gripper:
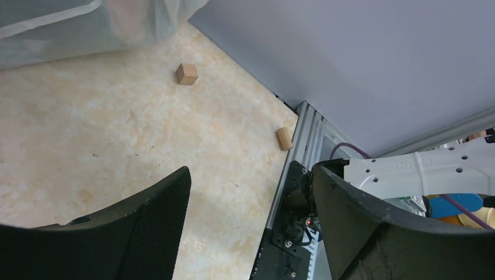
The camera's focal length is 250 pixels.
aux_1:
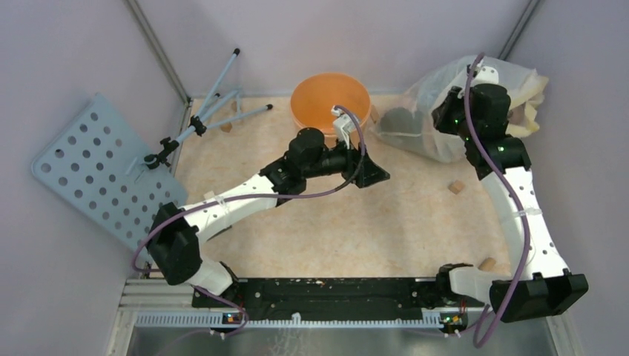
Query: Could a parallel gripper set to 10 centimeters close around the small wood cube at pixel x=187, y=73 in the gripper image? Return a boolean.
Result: True
